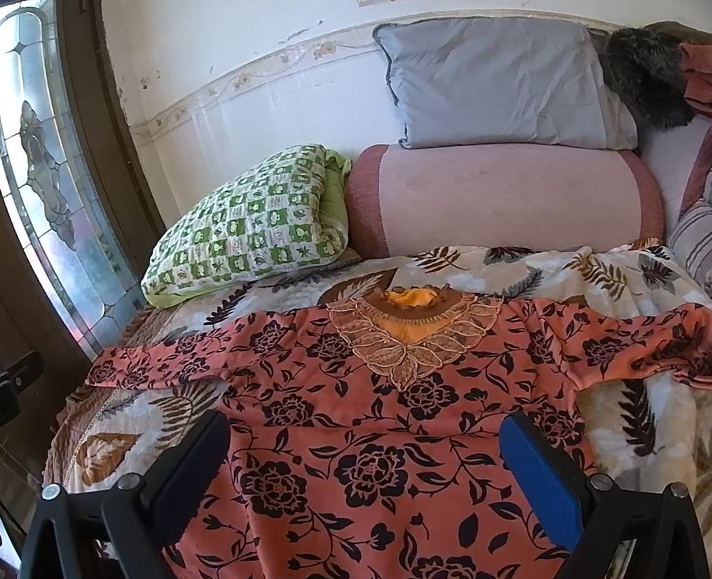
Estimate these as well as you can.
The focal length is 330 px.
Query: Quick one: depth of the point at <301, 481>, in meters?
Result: 0.291
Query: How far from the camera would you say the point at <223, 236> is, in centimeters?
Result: 65.5
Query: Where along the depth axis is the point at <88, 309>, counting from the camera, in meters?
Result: 0.838
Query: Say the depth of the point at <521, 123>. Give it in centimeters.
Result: 62.6
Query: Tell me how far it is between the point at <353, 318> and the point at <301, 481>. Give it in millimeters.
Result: 277
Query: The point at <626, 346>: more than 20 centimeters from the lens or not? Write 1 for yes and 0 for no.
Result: 1
